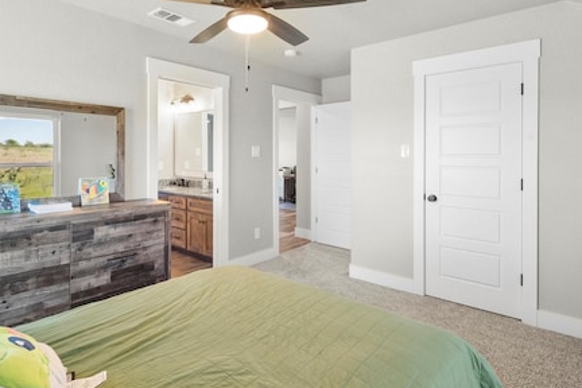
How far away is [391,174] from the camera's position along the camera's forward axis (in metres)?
3.87

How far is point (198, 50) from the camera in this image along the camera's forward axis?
12.0 ft

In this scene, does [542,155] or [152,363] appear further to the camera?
[542,155]

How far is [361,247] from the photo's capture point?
4160 mm

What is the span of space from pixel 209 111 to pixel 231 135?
59.1 inches

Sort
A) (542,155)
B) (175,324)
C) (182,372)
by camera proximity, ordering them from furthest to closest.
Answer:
(542,155), (175,324), (182,372)

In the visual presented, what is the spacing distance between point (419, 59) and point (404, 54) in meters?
0.17

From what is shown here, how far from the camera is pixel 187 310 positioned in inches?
65.8

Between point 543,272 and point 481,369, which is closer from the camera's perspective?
point 481,369

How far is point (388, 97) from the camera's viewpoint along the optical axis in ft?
12.5

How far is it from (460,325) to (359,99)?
7.79ft

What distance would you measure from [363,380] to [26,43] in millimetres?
3067

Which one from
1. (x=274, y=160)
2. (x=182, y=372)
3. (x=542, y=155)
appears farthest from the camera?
(x=274, y=160)

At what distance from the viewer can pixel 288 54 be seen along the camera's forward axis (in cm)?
410

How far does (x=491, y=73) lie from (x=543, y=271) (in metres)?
1.70

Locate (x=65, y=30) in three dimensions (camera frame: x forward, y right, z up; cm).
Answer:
(264, -182, 132)

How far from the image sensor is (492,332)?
10.1 ft

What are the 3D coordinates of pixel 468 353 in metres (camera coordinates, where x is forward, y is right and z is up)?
(1.52, 0.68, -0.61)

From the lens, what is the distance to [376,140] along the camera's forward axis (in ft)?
12.9

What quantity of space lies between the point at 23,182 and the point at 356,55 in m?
3.41

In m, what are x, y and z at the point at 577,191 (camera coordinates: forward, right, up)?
(2.97, 2.19, 0.04)

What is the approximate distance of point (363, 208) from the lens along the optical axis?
4115 millimetres

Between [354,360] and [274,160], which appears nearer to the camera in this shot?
[354,360]
